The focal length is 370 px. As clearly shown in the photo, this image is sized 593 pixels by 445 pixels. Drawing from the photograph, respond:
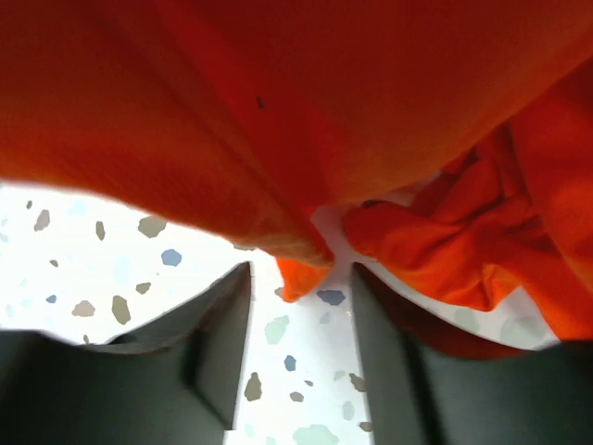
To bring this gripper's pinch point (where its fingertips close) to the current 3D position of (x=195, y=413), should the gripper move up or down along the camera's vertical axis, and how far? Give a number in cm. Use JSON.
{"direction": "down", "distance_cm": 2.0}

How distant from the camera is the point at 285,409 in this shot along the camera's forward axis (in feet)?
0.725

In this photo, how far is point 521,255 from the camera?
165mm

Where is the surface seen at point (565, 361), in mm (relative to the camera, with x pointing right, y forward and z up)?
(24, 33, -12)

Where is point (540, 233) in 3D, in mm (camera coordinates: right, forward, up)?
(109, 167, -2)

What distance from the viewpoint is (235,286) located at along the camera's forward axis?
116mm

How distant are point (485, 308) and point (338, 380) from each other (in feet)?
0.298

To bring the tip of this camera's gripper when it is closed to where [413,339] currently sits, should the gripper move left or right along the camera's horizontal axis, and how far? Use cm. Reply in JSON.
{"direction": "right", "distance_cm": 2.3}

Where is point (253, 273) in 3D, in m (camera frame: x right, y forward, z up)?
(-0.031, 0.223, -0.027)

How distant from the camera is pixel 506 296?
0.585 ft

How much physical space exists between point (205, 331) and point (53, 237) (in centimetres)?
25.2

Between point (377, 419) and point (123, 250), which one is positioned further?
point (123, 250)

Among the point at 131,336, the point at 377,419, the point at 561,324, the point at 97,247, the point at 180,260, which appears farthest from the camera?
the point at 97,247

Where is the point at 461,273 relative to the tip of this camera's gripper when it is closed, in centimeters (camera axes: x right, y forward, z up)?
(7.7, 2.5, -0.4)

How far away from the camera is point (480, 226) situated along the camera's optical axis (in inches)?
6.86

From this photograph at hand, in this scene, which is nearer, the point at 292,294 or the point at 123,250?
the point at 292,294

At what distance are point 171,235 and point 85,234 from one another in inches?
2.91

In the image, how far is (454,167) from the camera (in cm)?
18.2

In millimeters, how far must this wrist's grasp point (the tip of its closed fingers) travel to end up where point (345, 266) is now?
62

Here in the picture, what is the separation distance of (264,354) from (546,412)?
203mm

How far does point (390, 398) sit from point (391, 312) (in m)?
0.020

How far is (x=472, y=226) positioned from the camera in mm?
175

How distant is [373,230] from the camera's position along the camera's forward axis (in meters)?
0.187

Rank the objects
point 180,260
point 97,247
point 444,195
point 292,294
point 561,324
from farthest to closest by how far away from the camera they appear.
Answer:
point 97,247, point 180,260, point 292,294, point 444,195, point 561,324

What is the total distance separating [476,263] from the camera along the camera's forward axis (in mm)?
174

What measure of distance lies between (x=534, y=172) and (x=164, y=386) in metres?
0.154
